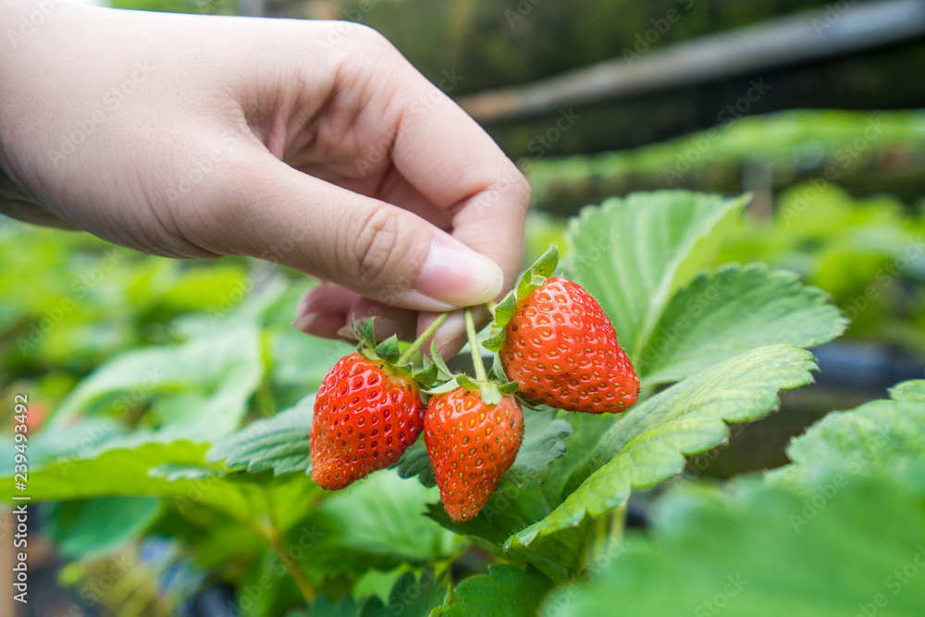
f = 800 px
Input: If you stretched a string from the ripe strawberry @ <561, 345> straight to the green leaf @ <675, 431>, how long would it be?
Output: 0.040 m
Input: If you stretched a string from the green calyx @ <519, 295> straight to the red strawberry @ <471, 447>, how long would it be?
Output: 0.041 m
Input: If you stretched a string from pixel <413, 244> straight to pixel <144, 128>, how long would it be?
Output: 0.080 m
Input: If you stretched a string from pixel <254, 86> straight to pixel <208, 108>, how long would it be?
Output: 0.016 m
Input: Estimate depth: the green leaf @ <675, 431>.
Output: 0.152 m
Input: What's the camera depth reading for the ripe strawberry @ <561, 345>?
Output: 0.185 m
